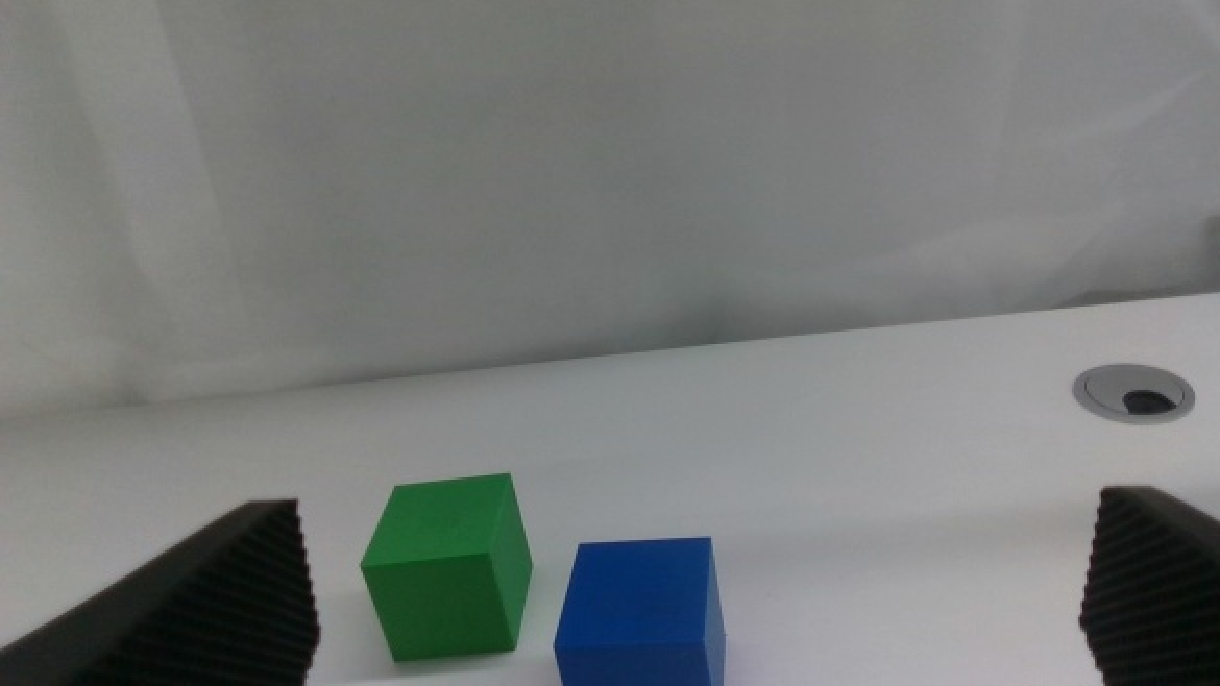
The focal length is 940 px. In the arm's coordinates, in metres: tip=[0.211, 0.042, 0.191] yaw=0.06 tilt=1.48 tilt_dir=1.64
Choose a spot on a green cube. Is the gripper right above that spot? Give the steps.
Green cube: pixel (443, 564)
Where the gripper would land: below the picture
Error right in the picture ≈ -0.104 m
Error up in the picture ≈ 0.187 m
Picture right, in the arm's axes = (cos(yaw), sin(yaw)) = (cos(0.06), sin(0.06)) = (0.998, 0.060)
Picture up, in the arm's axes = (-sin(yaw), cos(yaw)) = (-0.060, 0.998)
Move = error right * picture right + error up * picture up = -0.104 * (0.998, 0.060) + 0.187 * (-0.060, 0.998) = (-0.115, 0.180) m
Goal = tip + move = (0.211, 0.042) + (-0.115, 0.180) = (0.096, 0.222) m
Distance to move = sqrt((-0.115)^2 + 0.180^2) = 0.214 m
Lined up (within 0.02 m)? 0.214 >= 0.02, so no
